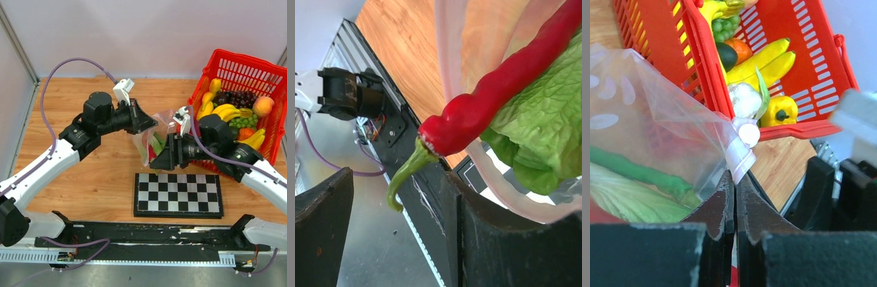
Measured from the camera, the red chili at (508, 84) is six inches away.
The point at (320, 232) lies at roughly four inches from the camera.
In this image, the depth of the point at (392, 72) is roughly twenty-one inches.
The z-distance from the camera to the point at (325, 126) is twenty-eight inches.
